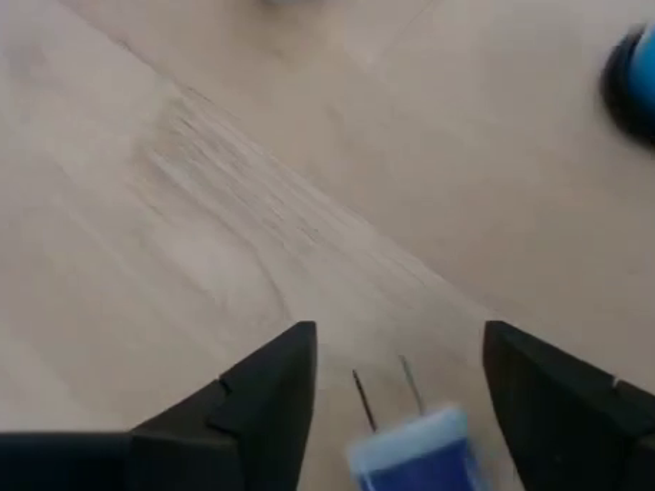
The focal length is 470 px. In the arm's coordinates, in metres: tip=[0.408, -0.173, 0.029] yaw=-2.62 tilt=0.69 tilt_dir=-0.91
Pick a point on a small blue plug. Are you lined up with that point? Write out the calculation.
Small blue plug: pixel (417, 457)
Going straight down, the gripper lands at: (401, 353)
Error right in the picture ≈ 0.004 m
Error up in the picture ≈ -0.027 m
Picture right, in the arm's axes = (cos(yaw), sin(yaw)) = (cos(-2.62), sin(-2.62)) = (-0.867, -0.498)
Picture up, in the arm's axes = (-sin(yaw), cos(yaw)) = (0.498, -0.867)
Move = error right × picture right + error up × picture up = 0.004 × (-0.867, -0.498) + (-0.027) × (0.498, -0.867) = (-0.017, 0.021) m
Target = tip + move = (0.408, -0.173) + (-0.017, 0.021) = (0.391, -0.152) m
Length of the move = √((-0.017)² + 0.021²) = 0.027 m
Lined up (within 0.02 m)? 0.027 ≥ 0.02, so no
